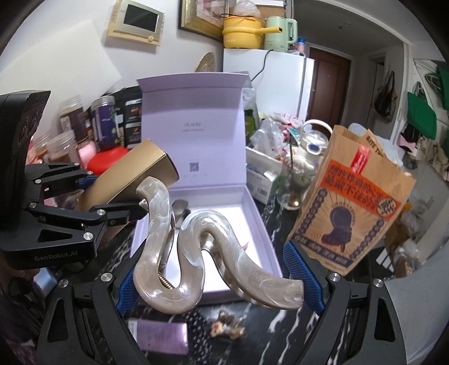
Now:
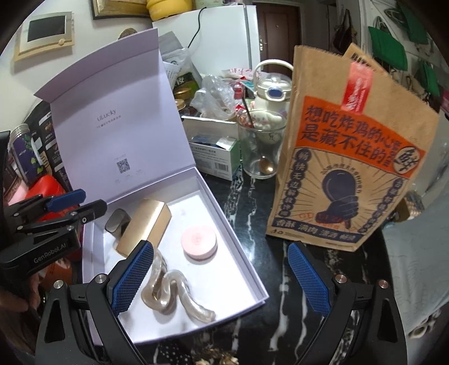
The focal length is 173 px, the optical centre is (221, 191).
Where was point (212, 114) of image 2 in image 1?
[262, 150]
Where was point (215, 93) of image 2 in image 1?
[269, 134]
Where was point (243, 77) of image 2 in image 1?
[290, 124]
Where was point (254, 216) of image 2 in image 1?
[277, 233]
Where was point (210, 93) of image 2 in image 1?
[266, 133]
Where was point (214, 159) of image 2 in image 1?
[258, 184]
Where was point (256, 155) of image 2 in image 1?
[288, 191]
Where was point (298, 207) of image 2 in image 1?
[312, 227]
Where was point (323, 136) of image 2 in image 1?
[336, 183]
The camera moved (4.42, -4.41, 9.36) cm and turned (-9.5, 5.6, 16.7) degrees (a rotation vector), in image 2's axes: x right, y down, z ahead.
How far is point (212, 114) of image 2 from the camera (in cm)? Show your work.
Same point in image 1: (262, 150)
Lens distortion: too large to triangulate
Depth by eye: about 33.5 cm
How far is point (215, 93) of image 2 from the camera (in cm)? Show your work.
Same point in image 1: (269, 134)
Lens distortion: too large to triangulate
Depth by eye: about 31.7 cm
